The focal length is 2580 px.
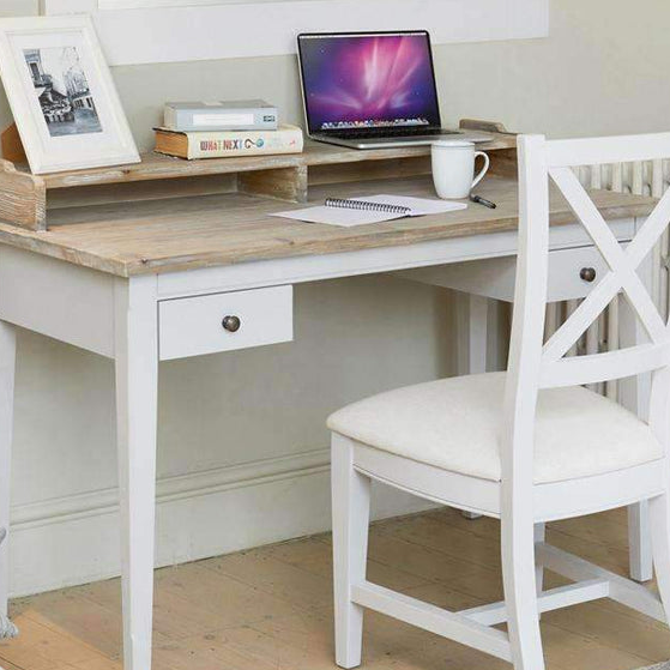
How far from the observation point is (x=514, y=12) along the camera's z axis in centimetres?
519

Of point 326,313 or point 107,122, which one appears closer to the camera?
point 107,122

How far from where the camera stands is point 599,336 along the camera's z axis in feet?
17.8

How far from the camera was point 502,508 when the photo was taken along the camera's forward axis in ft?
11.6

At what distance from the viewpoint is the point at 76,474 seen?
4.60 meters

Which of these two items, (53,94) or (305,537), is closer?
(53,94)

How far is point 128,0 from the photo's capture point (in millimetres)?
4391

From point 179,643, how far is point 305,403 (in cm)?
90

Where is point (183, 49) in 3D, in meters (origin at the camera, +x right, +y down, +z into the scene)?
(-0.26, -0.50, 4.51)

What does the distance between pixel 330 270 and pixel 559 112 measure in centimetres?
161

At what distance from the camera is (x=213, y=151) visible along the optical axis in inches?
168

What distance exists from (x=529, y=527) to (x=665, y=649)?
2.54ft

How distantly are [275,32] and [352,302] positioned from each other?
650 mm

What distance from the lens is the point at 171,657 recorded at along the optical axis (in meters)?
4.17

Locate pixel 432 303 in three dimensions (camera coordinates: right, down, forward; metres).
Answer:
(0.20, -0.06, 5.27)

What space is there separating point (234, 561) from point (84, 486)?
0.39 metres

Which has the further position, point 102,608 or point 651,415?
point 102,608

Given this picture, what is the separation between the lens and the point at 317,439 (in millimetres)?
5112

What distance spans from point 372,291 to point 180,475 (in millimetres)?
578

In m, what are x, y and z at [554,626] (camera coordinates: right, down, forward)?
(0.37, 0.49, 4.36)

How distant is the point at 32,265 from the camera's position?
397cm
